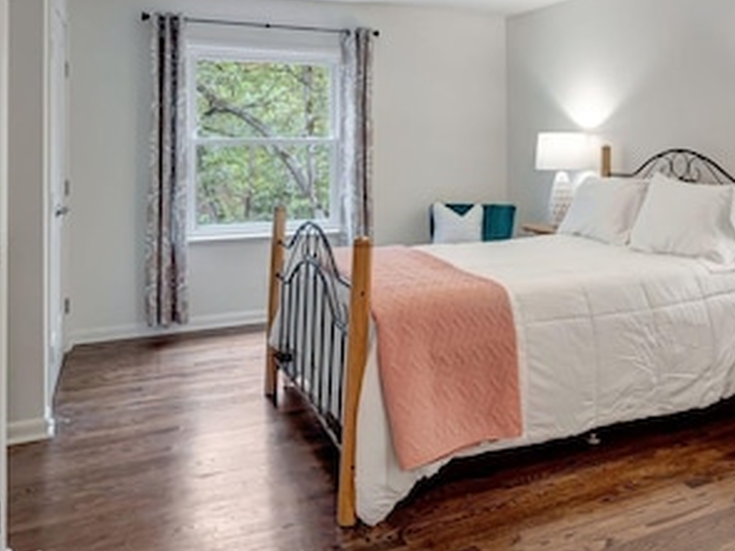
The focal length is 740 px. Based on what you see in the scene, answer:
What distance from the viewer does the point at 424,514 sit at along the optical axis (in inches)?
110

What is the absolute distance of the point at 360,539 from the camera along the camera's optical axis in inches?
105

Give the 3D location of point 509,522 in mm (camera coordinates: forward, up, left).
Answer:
(2685, -856, -517)

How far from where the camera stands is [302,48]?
18.4 feet

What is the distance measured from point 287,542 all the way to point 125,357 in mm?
2677

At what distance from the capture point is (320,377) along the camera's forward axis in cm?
337

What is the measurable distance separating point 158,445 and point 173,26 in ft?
9.58

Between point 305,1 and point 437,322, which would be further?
point 305,1

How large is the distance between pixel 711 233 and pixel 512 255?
1008 millimetres

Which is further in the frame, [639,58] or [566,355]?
[639,58]

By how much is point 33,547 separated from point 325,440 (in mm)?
1153

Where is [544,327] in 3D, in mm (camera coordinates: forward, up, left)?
(2982, -211, -727)

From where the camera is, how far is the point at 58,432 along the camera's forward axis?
151 inches

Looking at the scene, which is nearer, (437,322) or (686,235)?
(437,322)

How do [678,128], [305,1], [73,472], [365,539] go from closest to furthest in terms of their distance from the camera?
[365,539] < [73,472] < [678,128] < [305,1]

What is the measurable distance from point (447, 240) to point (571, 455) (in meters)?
2.76

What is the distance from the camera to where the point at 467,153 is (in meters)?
6.07

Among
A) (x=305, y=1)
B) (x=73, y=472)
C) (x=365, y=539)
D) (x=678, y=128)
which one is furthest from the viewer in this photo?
(x=305, y=1)

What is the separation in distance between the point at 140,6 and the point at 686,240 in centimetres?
393

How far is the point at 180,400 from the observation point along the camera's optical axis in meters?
4.20

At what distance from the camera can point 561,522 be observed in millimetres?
2651

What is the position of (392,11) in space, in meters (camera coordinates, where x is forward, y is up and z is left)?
(5.69, 2.08, -0.21)

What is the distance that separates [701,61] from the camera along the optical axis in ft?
12.7
